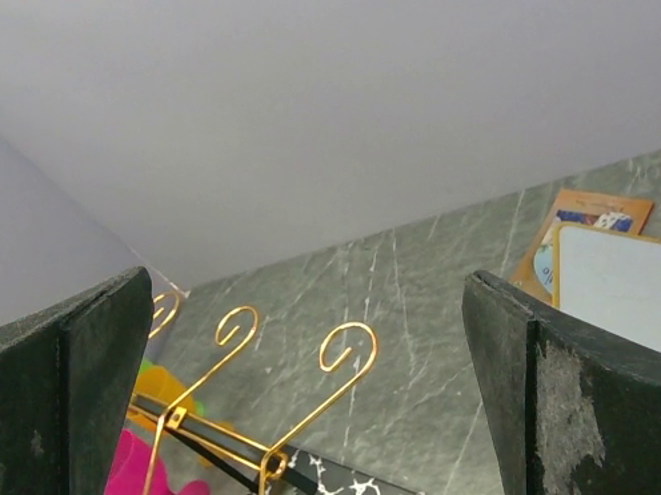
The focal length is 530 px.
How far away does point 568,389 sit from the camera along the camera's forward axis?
3.35 inches

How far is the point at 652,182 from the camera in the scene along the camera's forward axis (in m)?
0.737

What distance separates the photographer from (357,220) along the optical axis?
3.249 ft

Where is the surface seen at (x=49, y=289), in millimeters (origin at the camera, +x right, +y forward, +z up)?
(-532, 990, -79)

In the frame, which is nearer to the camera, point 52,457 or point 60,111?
point 52,457

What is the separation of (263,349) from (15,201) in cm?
54.4

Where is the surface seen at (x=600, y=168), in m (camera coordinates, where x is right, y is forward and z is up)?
(0.420, 0.808, 0.124)

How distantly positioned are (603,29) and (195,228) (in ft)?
2.638

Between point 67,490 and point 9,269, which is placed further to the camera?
point 9,269

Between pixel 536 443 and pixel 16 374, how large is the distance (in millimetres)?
93

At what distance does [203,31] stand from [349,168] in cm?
32.3

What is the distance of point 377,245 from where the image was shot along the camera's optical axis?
976 millimetres

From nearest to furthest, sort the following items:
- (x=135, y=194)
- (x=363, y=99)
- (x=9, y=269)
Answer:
(x=363, y=99)
(x=9, y=269)
(x=135, y=194)

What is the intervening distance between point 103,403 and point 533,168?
82.5 centimetres

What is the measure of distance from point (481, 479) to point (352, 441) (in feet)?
0.616

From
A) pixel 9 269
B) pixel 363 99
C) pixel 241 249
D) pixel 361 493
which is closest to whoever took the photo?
pixel 361 493

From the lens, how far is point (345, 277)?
3.163 feet

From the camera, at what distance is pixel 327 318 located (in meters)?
0.918

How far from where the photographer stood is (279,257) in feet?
3.651

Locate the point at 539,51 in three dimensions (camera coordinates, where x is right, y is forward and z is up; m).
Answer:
(0.280, 0.688, 0.264)

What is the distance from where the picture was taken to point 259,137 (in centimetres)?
88.2

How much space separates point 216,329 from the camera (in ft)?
3.533

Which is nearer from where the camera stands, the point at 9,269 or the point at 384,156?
the point at 384,156
